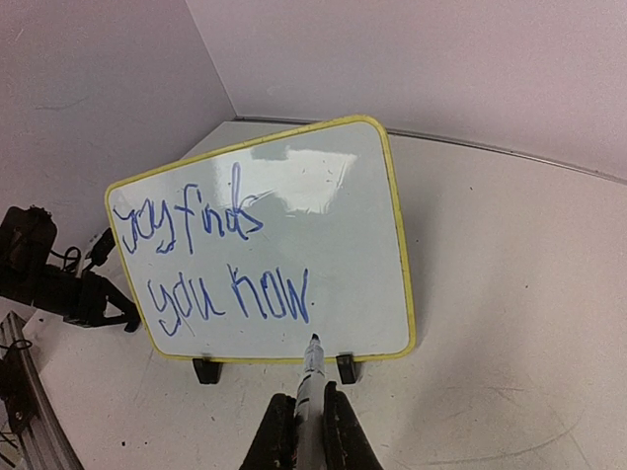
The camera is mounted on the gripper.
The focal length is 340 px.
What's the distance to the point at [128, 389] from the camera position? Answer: 371mm or so.
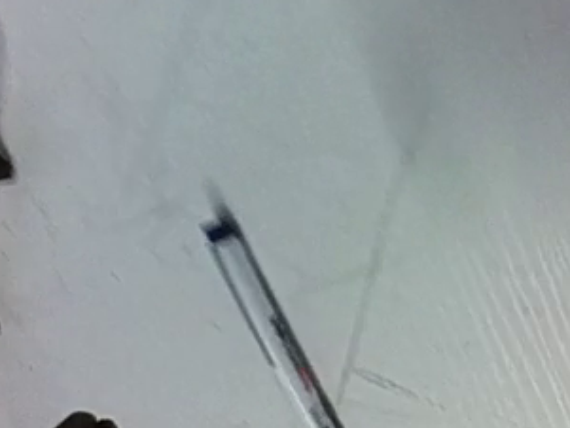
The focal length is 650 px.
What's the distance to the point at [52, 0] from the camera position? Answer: 271mm or so.
